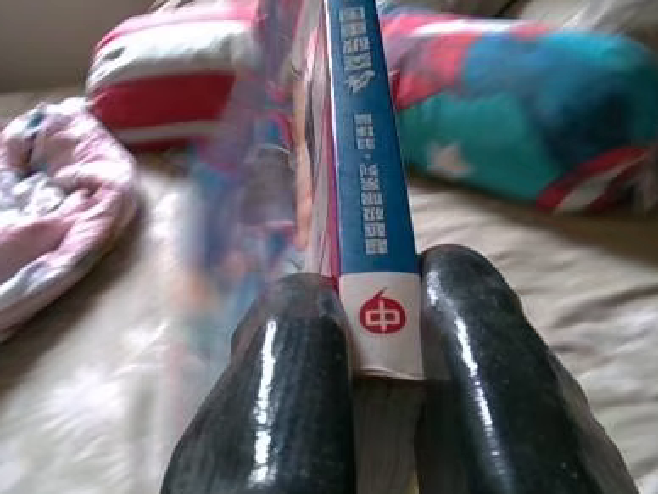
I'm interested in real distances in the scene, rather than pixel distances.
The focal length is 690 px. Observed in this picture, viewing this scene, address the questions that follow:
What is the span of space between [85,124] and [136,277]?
13.23 inches

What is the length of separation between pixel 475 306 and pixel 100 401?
0.63 metres

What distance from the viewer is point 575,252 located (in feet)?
2.51

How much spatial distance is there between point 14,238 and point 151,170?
30.2cm

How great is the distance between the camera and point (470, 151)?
833mm

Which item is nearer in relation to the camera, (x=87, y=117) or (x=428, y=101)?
(x=428, y=101)

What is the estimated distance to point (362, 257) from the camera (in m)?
0.09

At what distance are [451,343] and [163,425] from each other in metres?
0.58

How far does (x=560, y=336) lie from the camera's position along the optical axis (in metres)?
0.66

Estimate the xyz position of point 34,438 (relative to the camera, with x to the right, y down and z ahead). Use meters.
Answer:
(-0.268, 0.174, 0.604)

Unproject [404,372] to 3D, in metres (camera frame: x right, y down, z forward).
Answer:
(0.008, 0.014, 0.076)

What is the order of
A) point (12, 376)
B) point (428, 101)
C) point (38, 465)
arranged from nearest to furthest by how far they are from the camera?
1. point (38, 465)
2. point (12, 376)
3. point (428, 101)

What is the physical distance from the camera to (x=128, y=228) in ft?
2.98

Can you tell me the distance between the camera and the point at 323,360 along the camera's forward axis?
66mm

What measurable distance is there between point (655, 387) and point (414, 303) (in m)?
0.59

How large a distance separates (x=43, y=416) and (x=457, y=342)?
2.113ft

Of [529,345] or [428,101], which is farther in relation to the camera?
[428,101]

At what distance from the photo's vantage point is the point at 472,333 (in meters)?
0.07

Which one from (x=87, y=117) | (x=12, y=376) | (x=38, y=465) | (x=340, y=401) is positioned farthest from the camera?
(x=87, y=117)

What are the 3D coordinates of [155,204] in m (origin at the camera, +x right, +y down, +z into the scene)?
(-0.245, -0.058, 0.956)

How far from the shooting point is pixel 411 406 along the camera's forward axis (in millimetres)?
77

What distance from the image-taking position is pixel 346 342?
0.248 feet

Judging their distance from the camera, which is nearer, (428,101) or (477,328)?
(477,328)
